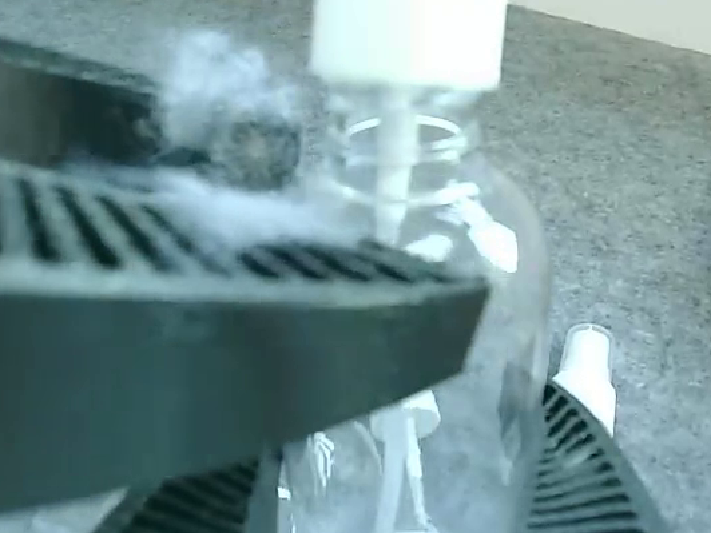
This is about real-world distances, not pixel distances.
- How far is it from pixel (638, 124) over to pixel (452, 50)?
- approximately 29.8 cm
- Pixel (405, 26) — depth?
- approximately 7.3 cm
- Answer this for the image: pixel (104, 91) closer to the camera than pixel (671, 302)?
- yes
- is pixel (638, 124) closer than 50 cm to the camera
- yes
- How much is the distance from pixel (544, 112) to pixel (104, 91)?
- approximately 30.3 cm
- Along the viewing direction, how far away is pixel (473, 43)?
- approximately 7.7 cm
